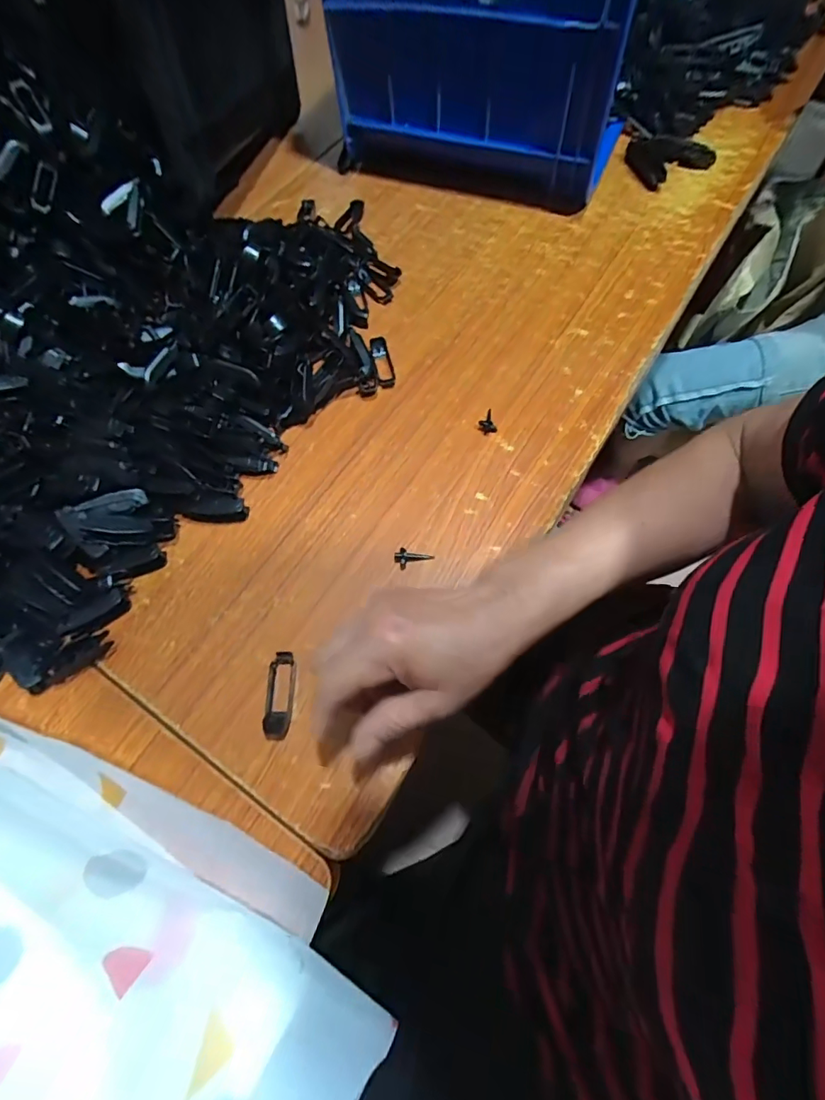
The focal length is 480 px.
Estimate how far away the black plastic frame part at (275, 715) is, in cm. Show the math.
Endpoints: (285, 651), (275, 741)
True span: about 6.4 cm
Span in pixels = sqrt((285 - 275)^2 + (741 - 651)^2) = 91 px
Depth = focal length * true span / span in pixels = 480 * 6.4 / 91 = 33.8 cm
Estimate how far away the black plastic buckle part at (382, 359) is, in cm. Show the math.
Endpoints: (376, 337), (389, 388)
True span: about 5.1 cm
Span in pixels = sqrt((389 - 376)^2 + (388 - 337)^2) = 53 px
Depth = focal length * true span / span in pixels = 480 * 5.1 / 53 = 46.2 cm
